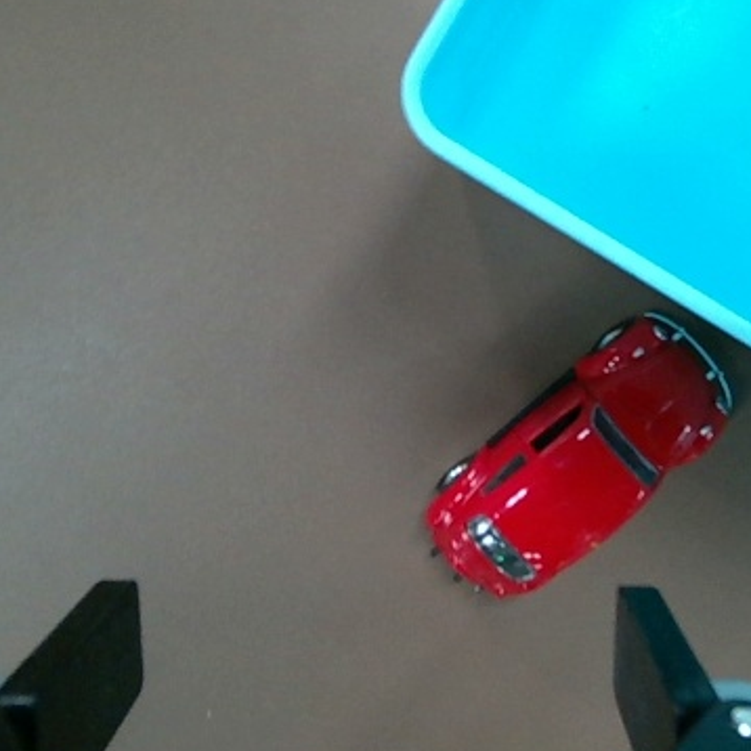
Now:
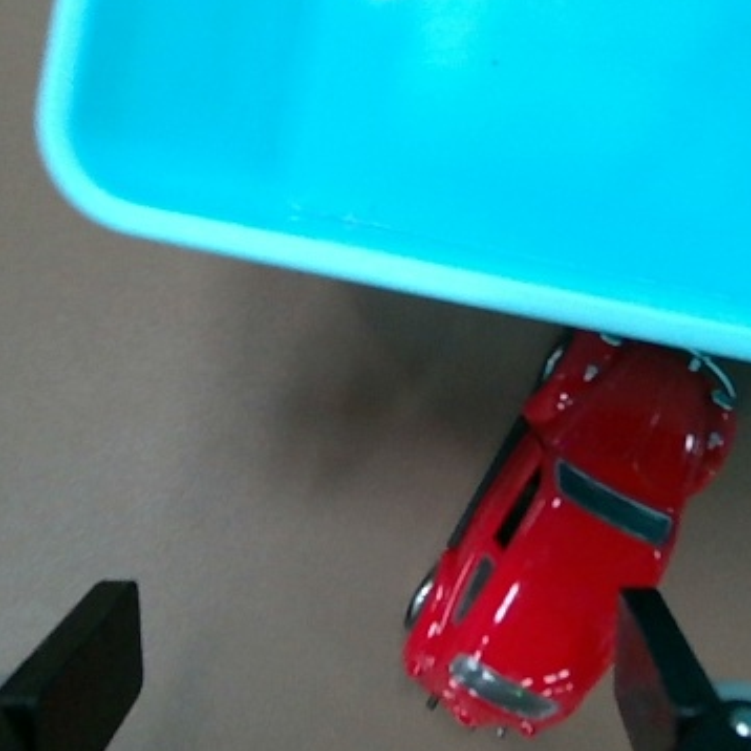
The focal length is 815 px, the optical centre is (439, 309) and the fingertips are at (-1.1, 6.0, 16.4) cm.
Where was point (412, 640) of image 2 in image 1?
[439, 500]
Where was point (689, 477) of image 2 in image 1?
[678, 453]
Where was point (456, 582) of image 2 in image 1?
[490, 468]
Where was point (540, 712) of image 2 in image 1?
[521, 575]
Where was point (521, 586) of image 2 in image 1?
[539, 483]
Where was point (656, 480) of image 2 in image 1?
[658, 444]
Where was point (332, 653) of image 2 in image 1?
[372, 493]
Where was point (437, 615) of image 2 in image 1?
[465, 488]
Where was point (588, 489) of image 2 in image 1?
[611, 432]
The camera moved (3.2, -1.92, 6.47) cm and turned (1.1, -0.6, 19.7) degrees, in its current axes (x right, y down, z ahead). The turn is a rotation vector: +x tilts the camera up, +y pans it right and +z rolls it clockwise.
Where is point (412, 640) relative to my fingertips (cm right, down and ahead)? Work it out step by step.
Same point in image 1: (439, 500)
Lens distortion: small
With the camera's turn undone = (439, 500) rotated by (-1.1, 0.6, -19.7) degrees = (515, 504)
Disparity in y = 504 − 640 = -136 px
Pixels from centre = 504 − 309 = 195 px
Depth = (focal length × move down − pixels from centre × move ahead) / disparity = (815 × (-1.92) − 195 × 6.47) / (-136) = (-1564.8 − 1261.65) / (-136) = -2826.45 / (-136) = 20.8 cm
Right of the camera = (x − centre x) × depth / focal length = (412 − 439) × 20.8 / 815 = -0.7 cm
Down from the camera = (y − centre y) × depth / focal length = (640 − 309) × 20.8 / 815 = 8.4 cm
From the fingertips = (right, down, depth) − fingertips = (-0.7, 8.4, 20.8) − (-1.1, 6.0, 16.4) = (0.4, 2.4, 4.4) cm
Would the fingertips close on that exact spot? no
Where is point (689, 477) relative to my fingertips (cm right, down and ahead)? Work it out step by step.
Same point in image 1: (678, 453)
Lens distortion: small
With the camera's turn undone = (678, 453) rotated by (-1.1, 0.6, -19.7) degrees = (725, 378)
Disparity in y = 378 − 477 = -99 px
Pixels from centre = 378 − 309 = 69 px
Depth = (focal length × move down − pixels from centre × move ahead) / disparity = (815 × (-1.92) − 69 × 6.47) / (-99) = (-1564.8 − 446.43) / (-99) = -2011.23 / (-99) = 20.3 cm
Right of the camera = (x − centre x) × depth / focal length = (689 − 439) × 20.3 / 815 = 6.2 cm
Down from the camera = (y − centre y) × depth / focal length = (477 − 309) × 20.3 / 815 = 4.2 cm
From the fingertips = (right, down, depth) − fingertips = (6.2, 4.2, 20.3) − (-1.1, 6.0, 16.4) = (7.3, -1.8, 3.9) cm
Would the fingertips close on that exact spot? no
